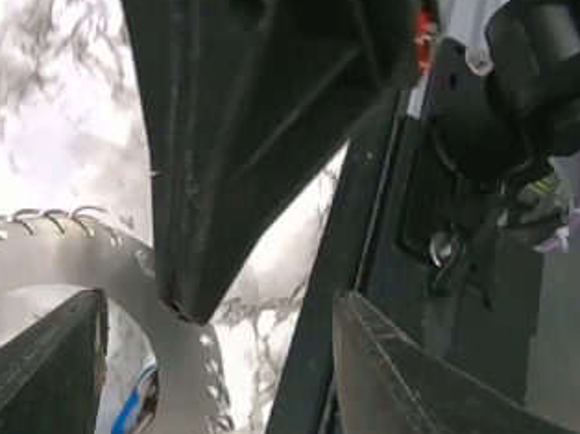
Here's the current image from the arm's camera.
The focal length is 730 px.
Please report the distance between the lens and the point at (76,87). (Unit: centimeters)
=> 40.4 cm
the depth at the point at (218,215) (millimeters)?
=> 169 mm
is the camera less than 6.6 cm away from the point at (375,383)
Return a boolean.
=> False
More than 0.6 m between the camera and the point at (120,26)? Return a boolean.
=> False
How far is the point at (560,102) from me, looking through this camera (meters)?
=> 0.406 m
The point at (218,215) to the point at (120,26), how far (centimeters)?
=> 30.4 cm
